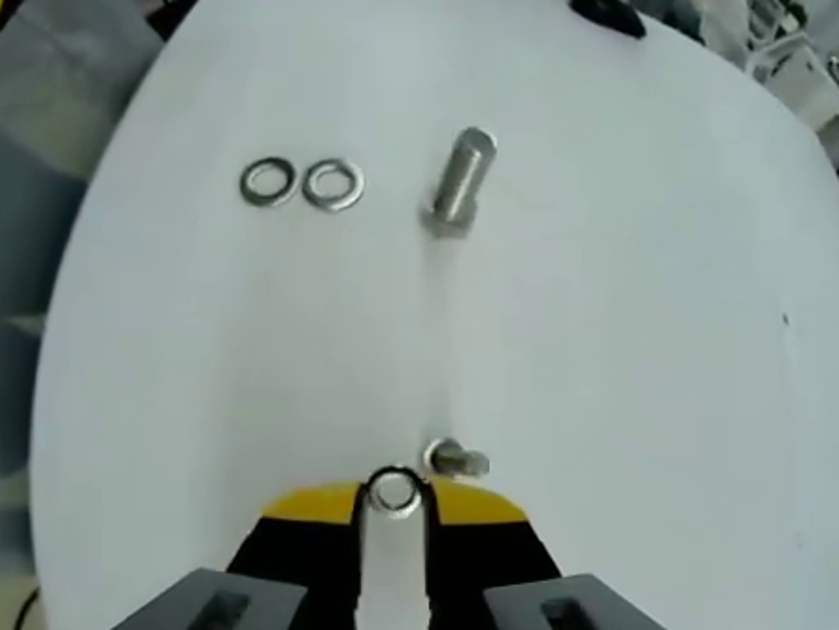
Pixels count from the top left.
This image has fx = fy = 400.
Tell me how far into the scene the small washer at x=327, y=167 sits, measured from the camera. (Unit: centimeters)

23

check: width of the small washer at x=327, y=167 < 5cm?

yes

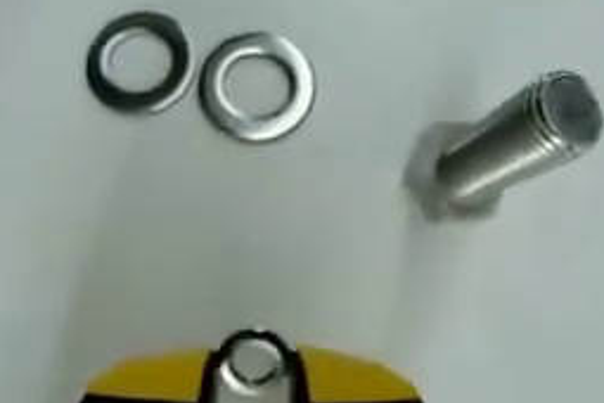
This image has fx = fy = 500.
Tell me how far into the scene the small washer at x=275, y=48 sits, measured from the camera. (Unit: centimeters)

16

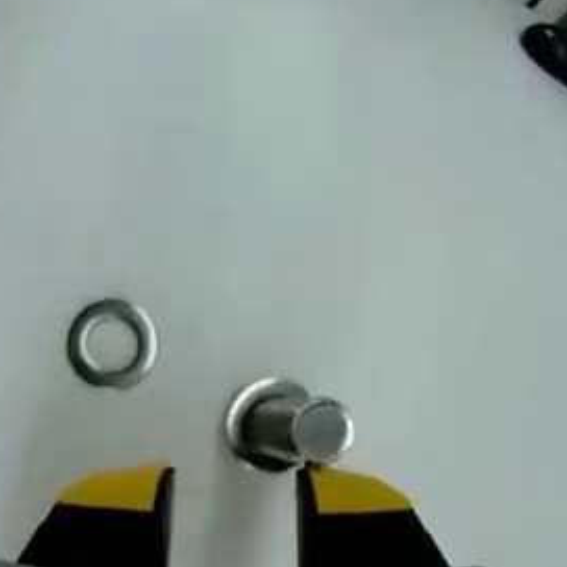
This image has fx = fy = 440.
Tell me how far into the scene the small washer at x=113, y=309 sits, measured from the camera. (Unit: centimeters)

17

